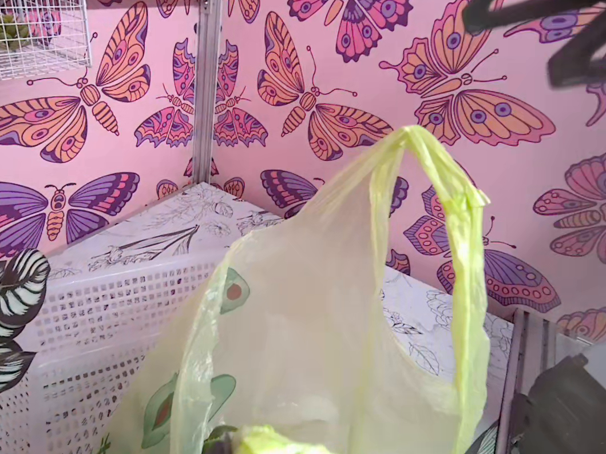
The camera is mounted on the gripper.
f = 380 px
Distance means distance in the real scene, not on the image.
direct distance point 456,248–point 244,134 = 30.4 in.
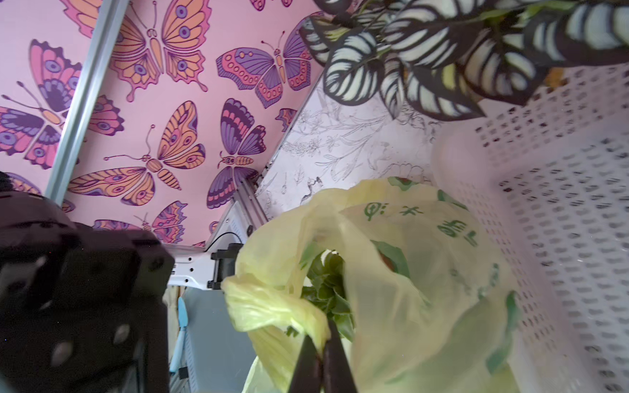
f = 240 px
direct distance point 149,220–point 214,71 = 16.8 in.
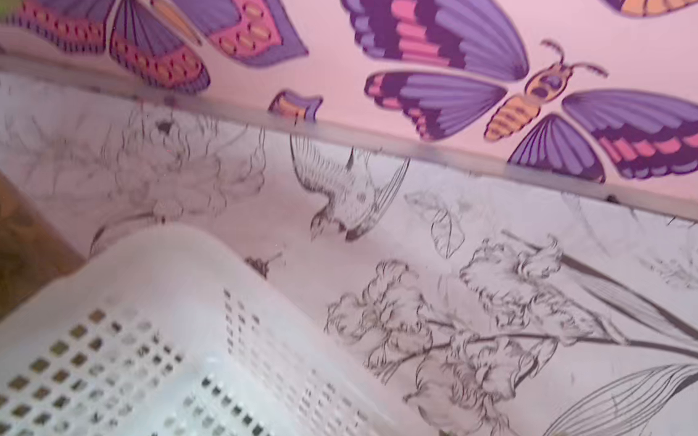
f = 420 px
direct distance point 4,61–point 508,116 = 18.5 in.
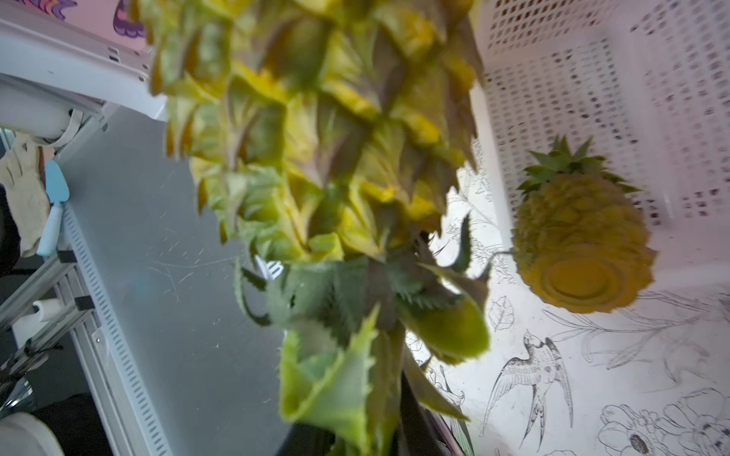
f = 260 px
direct distance point 580,267–point 77,105 = 36.1 in.
